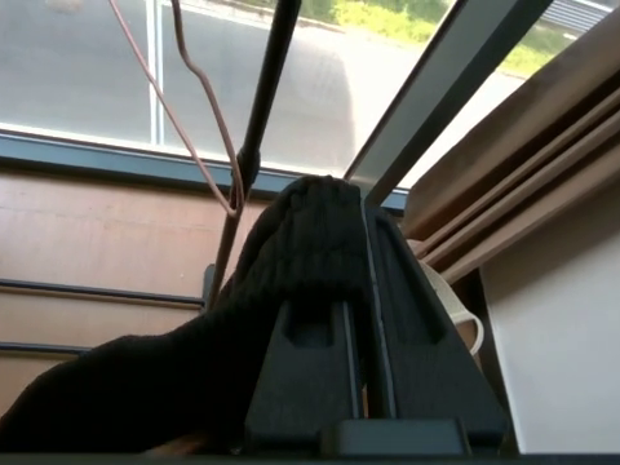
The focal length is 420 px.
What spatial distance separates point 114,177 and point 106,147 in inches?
3.83

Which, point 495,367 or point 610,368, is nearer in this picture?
point 610,368

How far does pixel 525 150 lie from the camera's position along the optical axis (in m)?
1.02

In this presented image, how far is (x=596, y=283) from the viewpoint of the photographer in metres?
1.04

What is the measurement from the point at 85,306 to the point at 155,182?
0.43m

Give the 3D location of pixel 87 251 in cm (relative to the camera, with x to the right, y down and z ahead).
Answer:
(-63.5, 5.3, 118.7)

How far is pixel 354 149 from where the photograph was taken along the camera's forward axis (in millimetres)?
1373

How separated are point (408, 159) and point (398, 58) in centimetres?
25.5

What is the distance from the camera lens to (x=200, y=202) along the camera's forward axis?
4.497ft

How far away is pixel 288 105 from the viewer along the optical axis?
1.19 m

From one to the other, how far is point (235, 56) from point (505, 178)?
29.70 inches

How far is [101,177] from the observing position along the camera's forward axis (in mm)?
1293

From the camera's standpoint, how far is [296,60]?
103.9 centimetres

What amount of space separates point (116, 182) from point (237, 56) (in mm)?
585

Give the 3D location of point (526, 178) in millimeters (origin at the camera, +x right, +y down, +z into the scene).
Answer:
(551, -137, 1048)

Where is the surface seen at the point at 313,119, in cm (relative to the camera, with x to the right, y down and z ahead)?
(0.9, -33.6, 123.8)

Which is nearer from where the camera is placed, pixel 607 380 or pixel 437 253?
pixel 607 380

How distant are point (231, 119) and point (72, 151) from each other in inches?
19.52

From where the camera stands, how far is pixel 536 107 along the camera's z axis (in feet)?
3.10

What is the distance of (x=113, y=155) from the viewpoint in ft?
4.26

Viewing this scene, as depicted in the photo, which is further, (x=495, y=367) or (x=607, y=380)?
(x=495, y=367)
